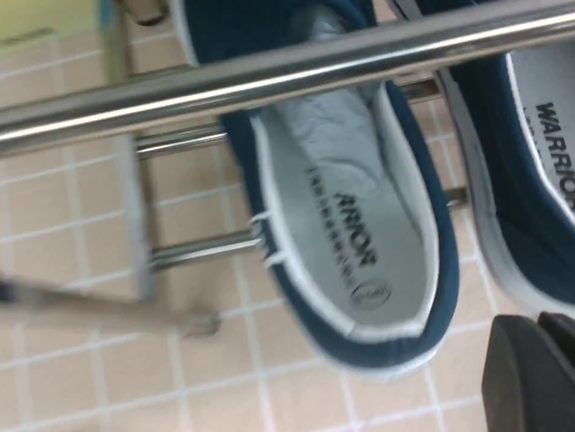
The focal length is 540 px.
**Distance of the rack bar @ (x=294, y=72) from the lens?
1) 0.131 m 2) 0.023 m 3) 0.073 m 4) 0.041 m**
1

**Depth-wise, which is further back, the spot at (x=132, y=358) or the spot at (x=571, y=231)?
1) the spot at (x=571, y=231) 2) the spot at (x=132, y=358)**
2

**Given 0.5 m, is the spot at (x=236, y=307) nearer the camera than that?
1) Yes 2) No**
1

